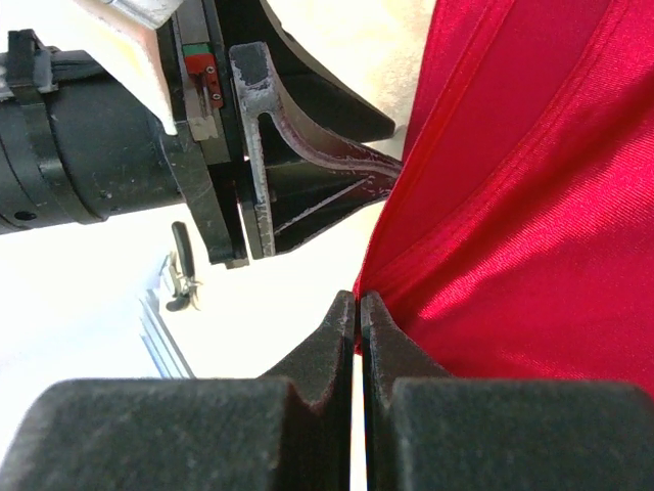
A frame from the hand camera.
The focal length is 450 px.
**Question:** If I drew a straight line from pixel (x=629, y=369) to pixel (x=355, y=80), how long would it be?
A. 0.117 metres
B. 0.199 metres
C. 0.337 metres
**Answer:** B

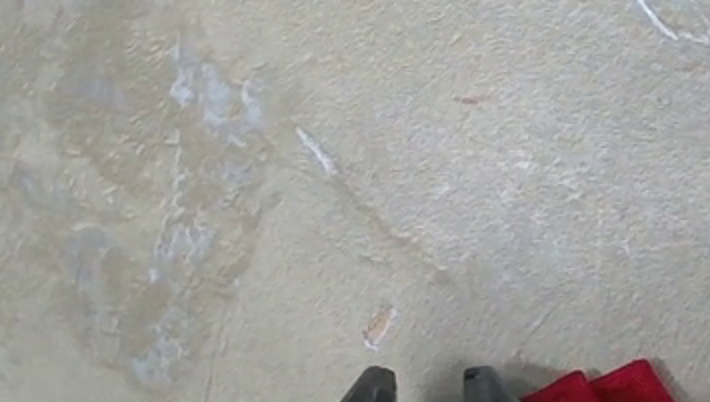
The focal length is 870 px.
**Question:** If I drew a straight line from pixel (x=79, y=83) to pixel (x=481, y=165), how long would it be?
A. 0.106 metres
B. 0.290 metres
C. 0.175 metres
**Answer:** A

